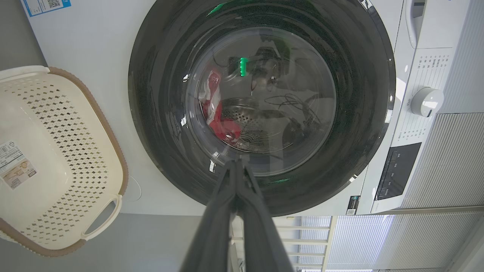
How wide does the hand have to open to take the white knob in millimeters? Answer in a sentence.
A grasp on the white knob requires a jaw opening of about 55 millimetres.

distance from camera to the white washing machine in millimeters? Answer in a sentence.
The distance between the lens and the white washing machine is 292 millimetres.

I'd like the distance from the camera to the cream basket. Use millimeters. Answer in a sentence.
The range from the camera to the cream basket is 398 millimetres.

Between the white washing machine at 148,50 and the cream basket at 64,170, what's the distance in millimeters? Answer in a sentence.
distance from the white washing machine at 148,50 to the cream basket at 64,170 is roughly 345 millimetres

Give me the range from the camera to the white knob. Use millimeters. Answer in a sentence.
From where the picture was taken, the white knob is about 337 millimetres away.

